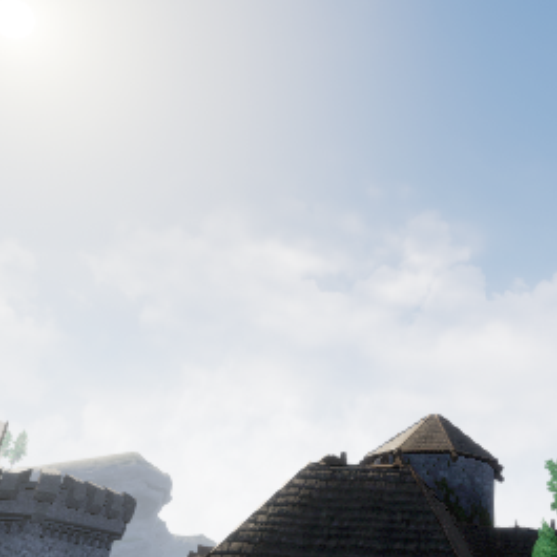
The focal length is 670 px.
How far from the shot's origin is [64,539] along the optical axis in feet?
175

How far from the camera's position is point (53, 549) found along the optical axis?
52344 millimetres

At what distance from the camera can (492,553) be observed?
26.6m

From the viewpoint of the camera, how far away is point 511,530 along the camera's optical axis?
27282 millimetres

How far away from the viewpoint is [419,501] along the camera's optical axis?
17.3m

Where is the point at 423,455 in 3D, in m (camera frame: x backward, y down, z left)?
(-28.67, 7.53, -6.55)

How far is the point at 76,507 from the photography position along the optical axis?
53391mm

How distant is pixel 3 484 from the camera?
5199 cm

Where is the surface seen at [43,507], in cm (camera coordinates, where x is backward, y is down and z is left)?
(-5083, 1567, 1542)

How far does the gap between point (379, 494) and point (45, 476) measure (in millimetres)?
38970

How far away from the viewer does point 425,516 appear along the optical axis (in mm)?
16809

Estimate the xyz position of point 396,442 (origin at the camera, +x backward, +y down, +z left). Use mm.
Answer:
(-30348, 7352, -5676)

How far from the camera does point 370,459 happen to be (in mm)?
30925
